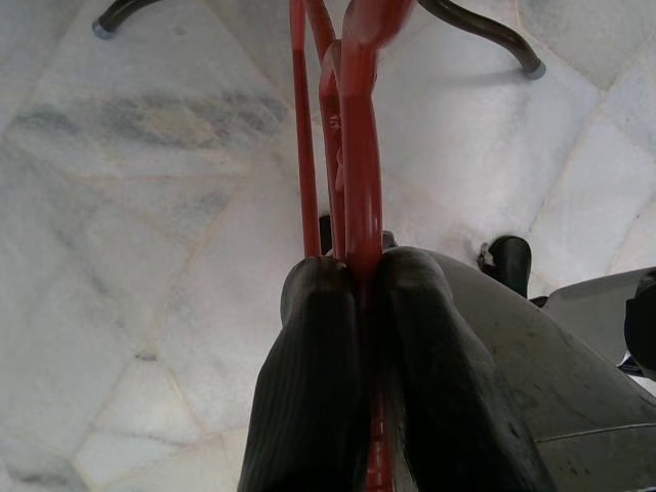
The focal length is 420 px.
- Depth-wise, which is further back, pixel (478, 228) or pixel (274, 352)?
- Pixel (478, 228).
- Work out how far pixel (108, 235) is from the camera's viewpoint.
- About 61.1 centimetres.
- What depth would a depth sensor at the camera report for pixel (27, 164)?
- About 60.0 centimetres.
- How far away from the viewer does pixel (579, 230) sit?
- About 62.9 centimetres.
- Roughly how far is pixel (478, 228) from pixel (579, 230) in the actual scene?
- About 15.9 centimetres.
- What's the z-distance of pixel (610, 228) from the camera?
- About 63.1 centimetres.
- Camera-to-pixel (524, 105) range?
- About 60.8 centimetres.
